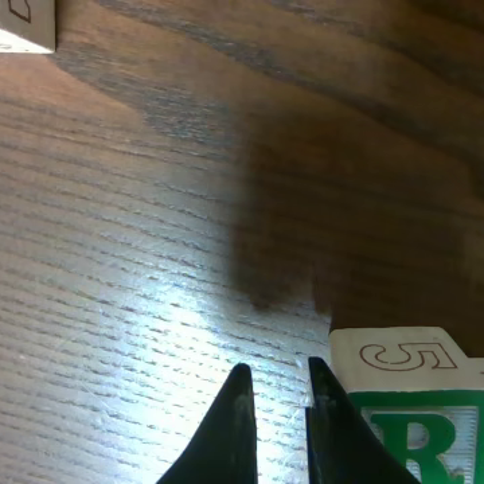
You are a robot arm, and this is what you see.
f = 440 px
Question: How far does the green block at (434, 425) sit to either side of the jaws? (in millimetres) Leave out the unit. Positive means left.
Answer: -32

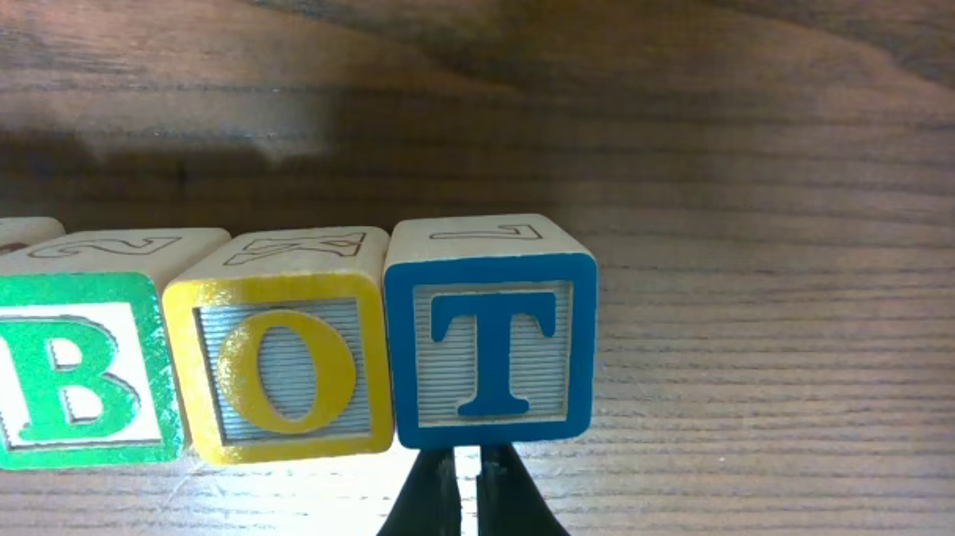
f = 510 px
Question: How far does the green block sit to either side of the jaws? (in millimetres) Leave out the unit. Use signs: + is left.
Answer: +54

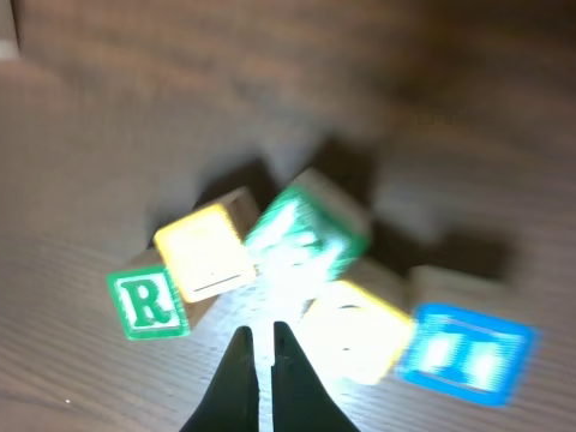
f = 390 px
Question: How far does the green block at (144, 293) sit to either side of the jaws? (in millimetres) Leave out the unit. Use signs: + is left.
Answer: +42

